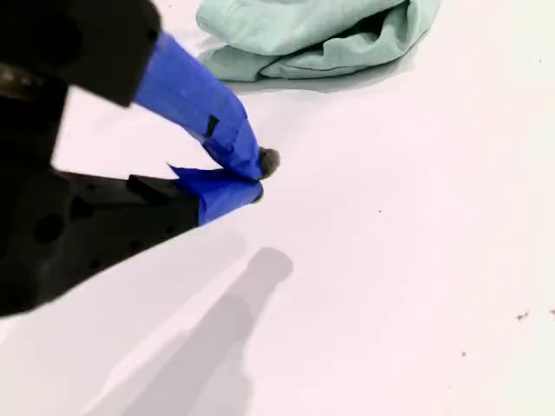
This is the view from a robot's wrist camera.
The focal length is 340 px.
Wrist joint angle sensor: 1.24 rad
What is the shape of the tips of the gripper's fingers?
The gripper's fingers narrow towards small, rounded tips.
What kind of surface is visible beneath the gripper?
The gripper is above a plain, pale surface that appears white with a slight pink tint.
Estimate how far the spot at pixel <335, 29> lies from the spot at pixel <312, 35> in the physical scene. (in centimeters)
1.0 cm.
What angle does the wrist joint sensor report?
The wrist joint sensor reports an angle of 1.24 rad.
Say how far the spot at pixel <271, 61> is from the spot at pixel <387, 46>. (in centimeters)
5.5 cm.
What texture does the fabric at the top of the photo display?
Soft folds and wrinkles
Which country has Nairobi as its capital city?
Nairobi is the capital city of Kenya.
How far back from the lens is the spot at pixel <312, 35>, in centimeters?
15.5 cm.
